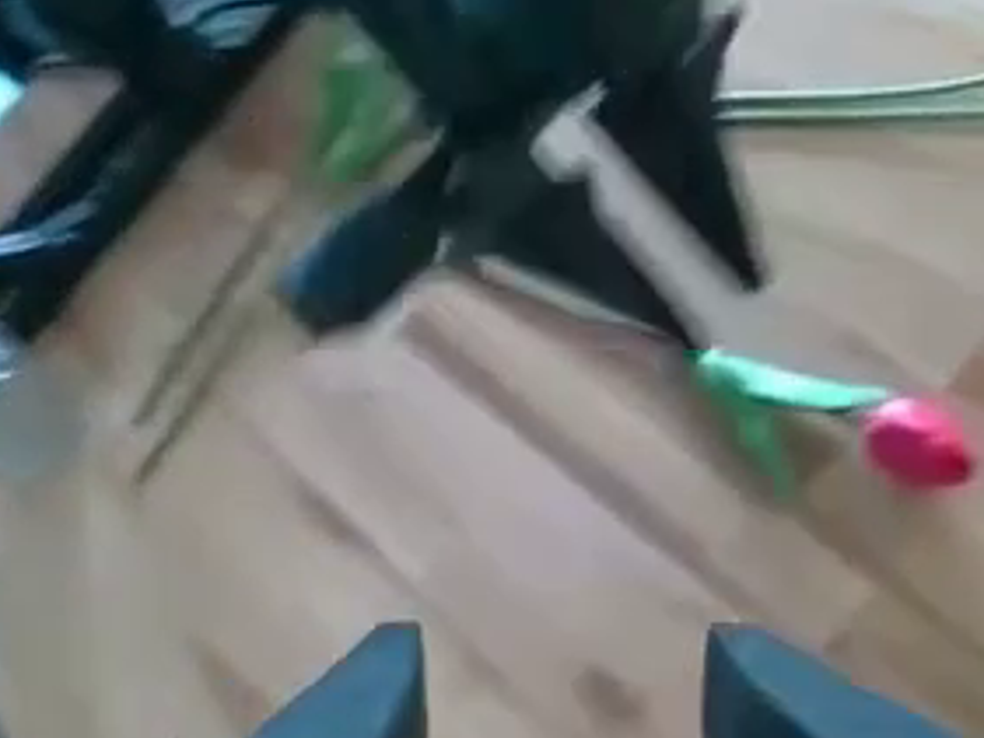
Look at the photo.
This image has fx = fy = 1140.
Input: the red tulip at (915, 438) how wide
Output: 1.5 inches.
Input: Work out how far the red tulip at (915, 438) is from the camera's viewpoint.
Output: 18.1 inches.
